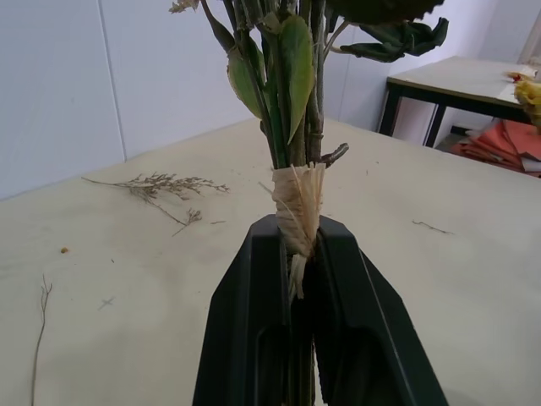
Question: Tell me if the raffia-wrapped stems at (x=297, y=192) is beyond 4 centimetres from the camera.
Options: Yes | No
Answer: Yes

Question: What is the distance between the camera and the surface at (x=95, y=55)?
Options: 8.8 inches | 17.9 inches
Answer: 17.9 inches

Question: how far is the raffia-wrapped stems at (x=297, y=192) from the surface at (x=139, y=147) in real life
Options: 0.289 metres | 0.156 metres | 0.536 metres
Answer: 0.536 metres

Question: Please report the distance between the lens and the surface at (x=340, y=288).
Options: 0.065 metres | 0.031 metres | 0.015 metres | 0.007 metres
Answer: 0.065 metres

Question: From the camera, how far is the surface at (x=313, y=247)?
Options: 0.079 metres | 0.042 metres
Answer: 0.079 metres

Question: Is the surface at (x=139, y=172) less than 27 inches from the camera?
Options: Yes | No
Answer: Yes

